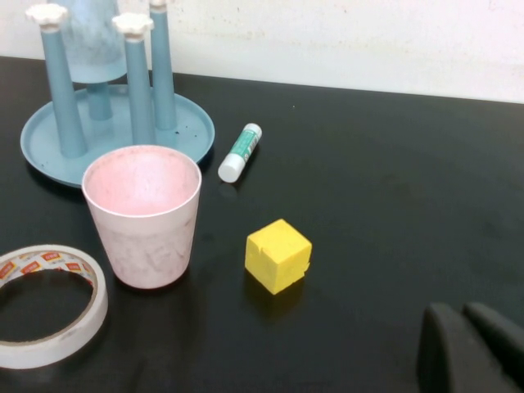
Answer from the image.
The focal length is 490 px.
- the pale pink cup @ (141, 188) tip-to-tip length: 10 cm.
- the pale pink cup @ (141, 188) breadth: 7 cm.
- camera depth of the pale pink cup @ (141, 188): 36 cm.
